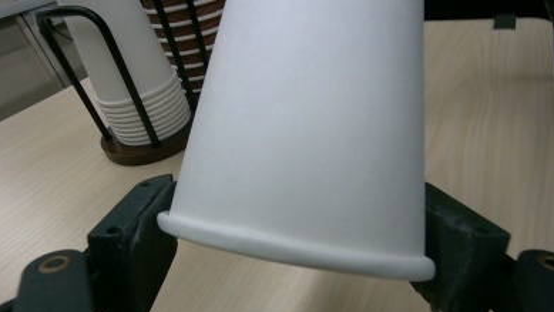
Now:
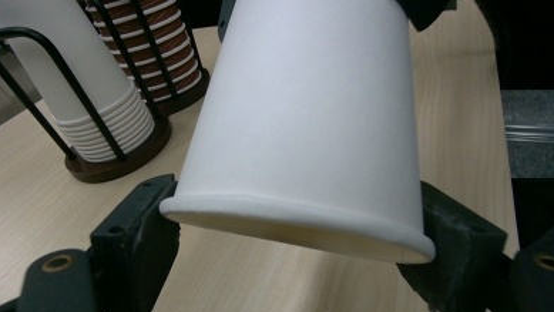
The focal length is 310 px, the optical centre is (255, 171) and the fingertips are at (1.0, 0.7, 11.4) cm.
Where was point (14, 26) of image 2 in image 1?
[74, 5]
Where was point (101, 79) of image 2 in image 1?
[147, 64]
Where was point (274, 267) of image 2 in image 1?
[300, 271]
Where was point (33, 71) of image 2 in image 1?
[84, 50]
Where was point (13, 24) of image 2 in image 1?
[73, 4]
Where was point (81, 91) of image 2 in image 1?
[127, 74]
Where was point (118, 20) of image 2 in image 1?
[169, 9]
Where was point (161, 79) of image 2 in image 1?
[202, 70]
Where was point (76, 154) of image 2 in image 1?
[112, 135]
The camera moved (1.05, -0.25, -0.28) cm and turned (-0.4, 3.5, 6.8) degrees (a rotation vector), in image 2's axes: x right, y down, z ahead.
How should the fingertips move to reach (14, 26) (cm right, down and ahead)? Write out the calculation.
Match in image 1: (74, 5)
Lens distortion: small
With the camera's turn undone = (74, 5) rotated by (0.4, -3.5, -6.8) degrees = (27, 20)
Shift in x = 27 - 14 = 13 px
Pixels from centre = 27 - 255 = -228 px
Depth = (focal length * move right - pixels from centre * move ahead) / shift = (310 * 1.05 - (-228) * (-0.28)) / 13 = (325.5 - 63.84) / 13 = 261.66 / 13 = 20.1 cm
Right of the camera: about -15.7 cm
Down from the camera: about -9.6 cm
From the fingertips = (right, down, depth) - fingertips = (-15.7, -9.6, 20.1) - (1.0, 0.7, 11.4) = (-16.7, -10.3, 8.7) cm
Between the fingers? no
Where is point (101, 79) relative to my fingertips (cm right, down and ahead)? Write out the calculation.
Match in image 1: (147, 64)
Lens distortion: small
With the camera's turn undone = (147, 64) rotated by (0.4, -3.5, -6.8) degrees = (113, 74)
Shift in x = 113 - 101 = 12 px
Pixels from centre = 113 - 255 = -142 px
Depth = (focal length * move right - pixels from centre * move ahead) / shift = (310 * 1.05 - (-142) * (-0.28)) / 12 = (325.5 - 39.76) / 12 = 285.74 / 12 = 23.8 cm
Right of the camera = (x - centre x) * depth / focal length = (101 - 255) * 23.8 / 310 = -11.8 cm
Down from the camera = (y - centre y) * depth / focal length = (79 - 171) * 23.8 / 310 = -7.1 cm
From the fingertips = (right, down, depth) - fingertips = (-11.8, -7.1, 23.8) - (1.0, 0.7, 11.4) = (-12.8, -7.8, 12.4) cm
Between the fingers? no
